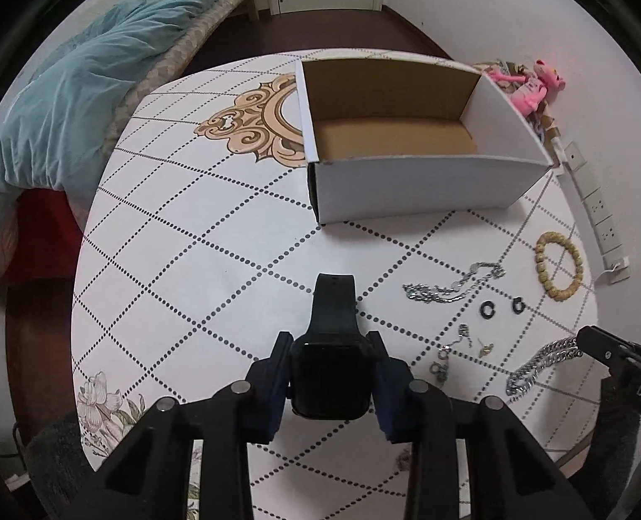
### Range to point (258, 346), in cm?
about 16.2 centimeters

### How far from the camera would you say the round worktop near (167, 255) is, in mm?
about 186 millimeters

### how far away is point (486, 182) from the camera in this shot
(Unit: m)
about 0.150 meters

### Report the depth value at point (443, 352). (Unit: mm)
about 155 millimeters

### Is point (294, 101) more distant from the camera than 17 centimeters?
yes

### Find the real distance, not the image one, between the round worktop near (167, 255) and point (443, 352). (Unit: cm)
about 22.6 centimeters

